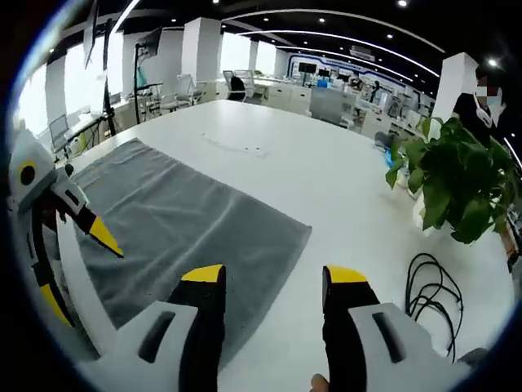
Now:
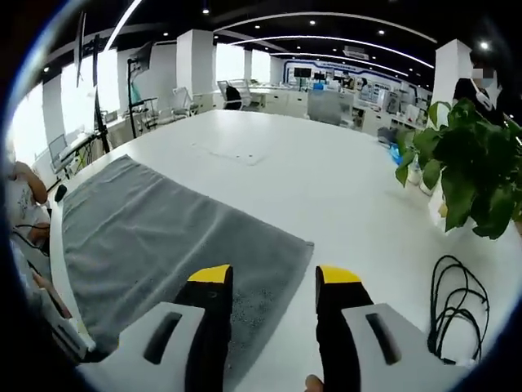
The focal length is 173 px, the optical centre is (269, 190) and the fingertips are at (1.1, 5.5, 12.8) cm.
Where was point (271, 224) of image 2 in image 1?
[277, 210]
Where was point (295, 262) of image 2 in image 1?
[296, 242]
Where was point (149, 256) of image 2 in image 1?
[168, 233]
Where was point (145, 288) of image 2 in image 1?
[165, 262]
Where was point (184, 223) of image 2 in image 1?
[201, 205]
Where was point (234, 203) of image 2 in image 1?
[245, 190]
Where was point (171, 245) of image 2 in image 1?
[189, 224]
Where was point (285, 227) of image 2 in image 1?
[288, 213]
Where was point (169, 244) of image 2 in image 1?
[187, 223]
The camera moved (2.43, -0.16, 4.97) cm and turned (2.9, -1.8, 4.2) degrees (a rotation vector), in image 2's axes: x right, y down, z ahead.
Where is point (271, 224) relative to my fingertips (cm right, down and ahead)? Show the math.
In image 1: (277, 210)
Lens distortion: too large to triangulate
Depth ≈ 26.6 cm
Right of the camera ≈ 0.2 cm
Down from the camera ≈ 5.4 cm
From the fingertips = (right, down, depth) − fingertips = (0.2, 5.4, 26.6) − (1.1, 5.5, 12.8) = (-0.9, -0.1, 13.8) cm
Between the fingers? no
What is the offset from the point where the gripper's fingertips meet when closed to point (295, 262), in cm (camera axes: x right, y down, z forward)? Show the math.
In image 1: (296, 242)
Lens distortion: too large to triangulate
Depth ≈ 21.1 cm
Right of the camera ≈ 3.4 cm
Down from the camera ≈ 9.5 cm
From the fingertips = (right, down, depth) − fingertips = (3.4, 9.5, 21.1) − (1.1, 5.5, 12.8) = (2.3, 4.0, 8.3) cm
Between the fingers? no
